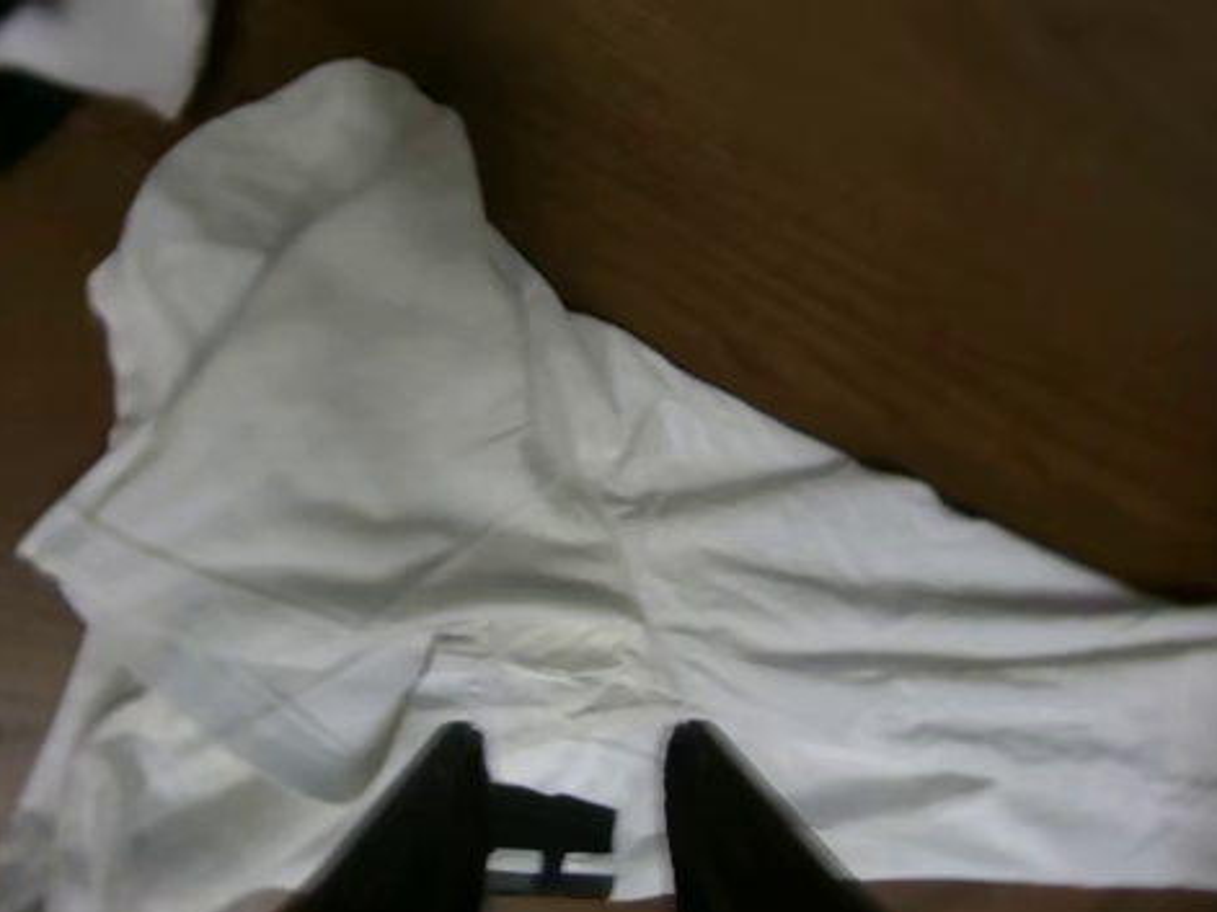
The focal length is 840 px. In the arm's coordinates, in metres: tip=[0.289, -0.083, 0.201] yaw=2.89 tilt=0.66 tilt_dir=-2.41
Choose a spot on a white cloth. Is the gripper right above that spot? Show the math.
White cloth: at (425, 518)
Spot straight below the gripper: (340, 613)
Error right in the image ≈ 0.027 m
Error up in the image ≈ 0.032 m
Image right, in the arm's axes = (cos(yaw), sin(yaw)) = (cos(2.89), sin(2.89)) = (-0.969, 0.249)
Image up, in the arm's axes = (-sin(yaw), cos(yaw)) = (-0.249, -0.969)
Move = error right · image right + error up · image up = 0.027 · (-0.969, 0.249) + 0.032 · (-0.249, -0.969) = (-0.034, -0.024) m
Target = tip + move = (0.289, -0.083) + (-0.034, -0.024) = (0.255, -0.107) m
Length of the move = √((-0.034)² + (-0.024)²) = 0.042 m
Lined up (within 0.02 m)? 0.042 ≥ 0.02, so no
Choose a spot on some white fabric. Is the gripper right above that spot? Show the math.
White fabric: at (109, 47)
Spot straight below the gripper: (340, 613)
Error right in the image ≈ -0.073 m
Error up in the image ≈ 0.162 m
Image right, in the arm's axes = (cos(yaw), sin(yaw)) = (cos(2.89), sin(2.89)) = (-0.969, 0.249)
Image up, in the arm's axes = (-sin(yaw), cos(yaw)) = (-0.249, -0.969)
Move = error right · image right + error up · image up = -0.073 · (-0.969, 0.249) + 0.162 · (-0.249, -0.969) = (0.030, -0.175) m
Target = tip + move = (0.289, -0.083) + (0.030, -0.175) = (0.319, -0.258) m
Length of the move = √(0.030² + (-0.175)²) = 0.178 m
Lined up (within 0.02 m)? 0.178 ≥ 0.02, so no
